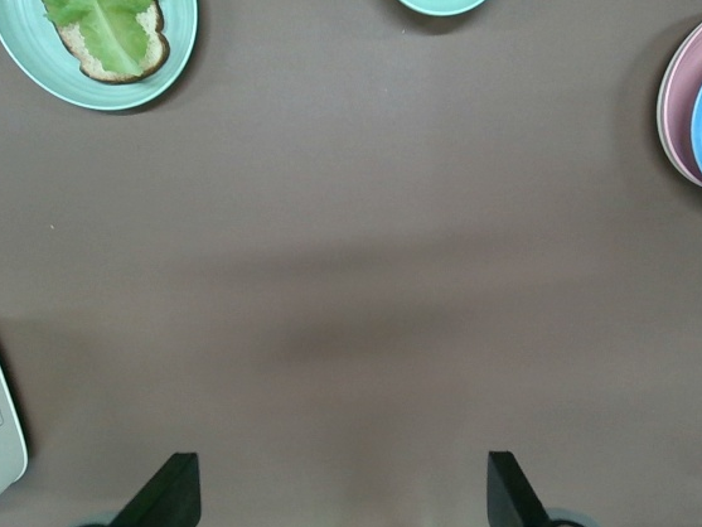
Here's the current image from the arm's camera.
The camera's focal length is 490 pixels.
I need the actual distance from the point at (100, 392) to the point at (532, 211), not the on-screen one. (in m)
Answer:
0.572
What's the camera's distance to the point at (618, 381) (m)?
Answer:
0.608
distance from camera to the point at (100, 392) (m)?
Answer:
0.619
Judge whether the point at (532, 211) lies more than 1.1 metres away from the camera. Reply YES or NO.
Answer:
NO.
